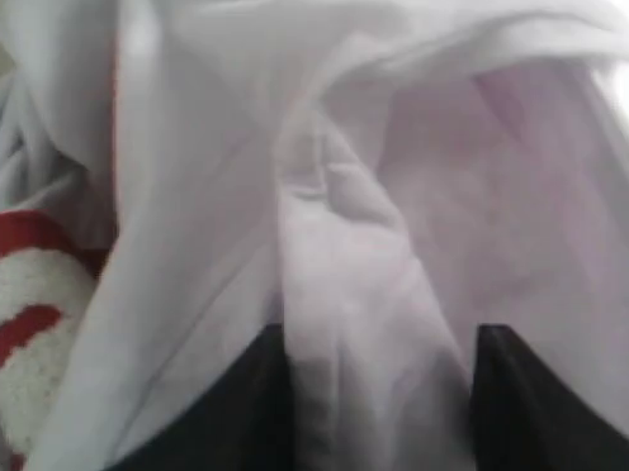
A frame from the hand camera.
Query: What's the remaining forward stroke to the red lettering located at column 28, row 313? Round it. Say it as you would aloud.
Result: two centimetres
Query: Operator question: is the red lettering located at column 28, row 313 to the gripper's left in this view? Yes or no?
Result: yes
